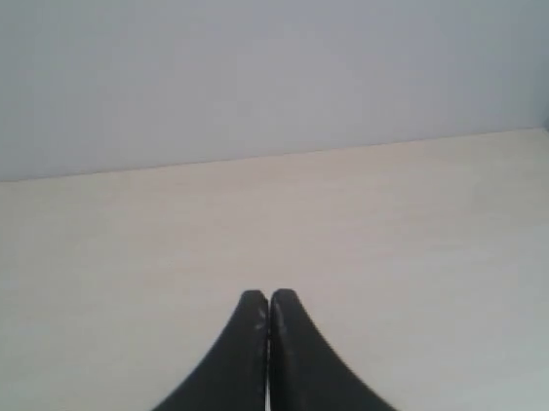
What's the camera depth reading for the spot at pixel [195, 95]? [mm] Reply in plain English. 436 millimeters from the camera.
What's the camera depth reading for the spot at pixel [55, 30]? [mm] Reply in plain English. 363 millimeters from the camera.
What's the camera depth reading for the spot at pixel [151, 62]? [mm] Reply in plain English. 401 millimeters from the camera.
